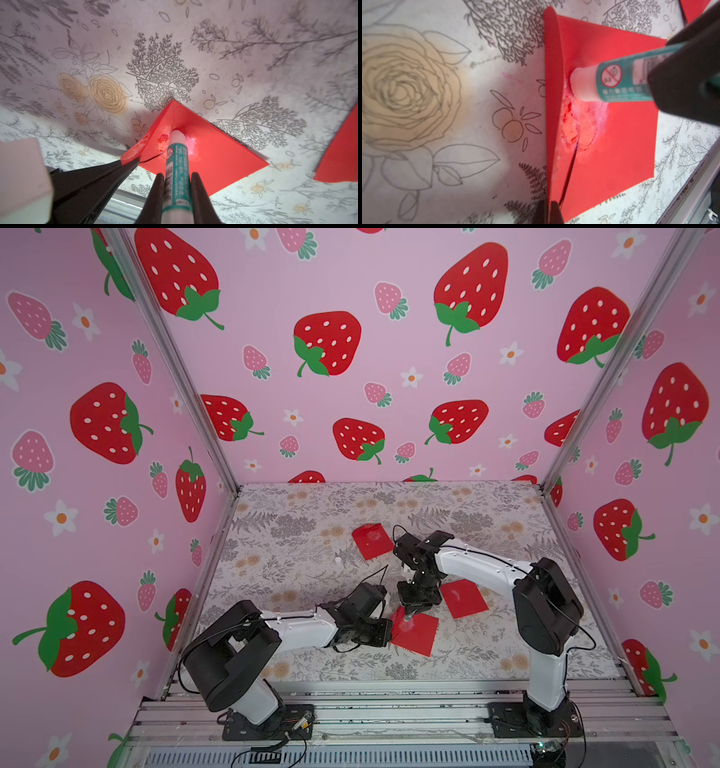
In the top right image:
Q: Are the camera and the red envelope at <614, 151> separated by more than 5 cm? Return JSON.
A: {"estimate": true}
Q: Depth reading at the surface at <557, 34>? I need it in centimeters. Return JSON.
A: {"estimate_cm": 8.0}
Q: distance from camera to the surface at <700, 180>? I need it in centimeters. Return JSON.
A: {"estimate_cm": 20.4}
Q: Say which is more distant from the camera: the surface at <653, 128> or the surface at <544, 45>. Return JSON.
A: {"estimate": "surface at <653, 128>"}
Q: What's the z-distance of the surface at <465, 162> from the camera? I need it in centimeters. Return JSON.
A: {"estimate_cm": 7.7}
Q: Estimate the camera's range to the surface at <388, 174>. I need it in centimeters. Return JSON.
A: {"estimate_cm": 6.6}
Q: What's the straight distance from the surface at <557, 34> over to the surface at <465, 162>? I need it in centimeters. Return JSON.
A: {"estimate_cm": 6.7}
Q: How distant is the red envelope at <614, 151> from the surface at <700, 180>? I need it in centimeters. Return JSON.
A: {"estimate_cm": 17.8}
